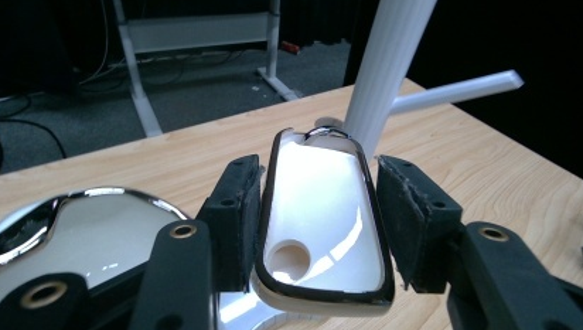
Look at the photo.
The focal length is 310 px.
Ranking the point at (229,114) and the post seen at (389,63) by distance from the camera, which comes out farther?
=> The point at (229,114)
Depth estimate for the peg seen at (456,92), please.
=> About 12.7 cm
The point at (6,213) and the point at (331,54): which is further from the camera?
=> The point at (331,54)
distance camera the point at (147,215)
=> About 20.8 cm
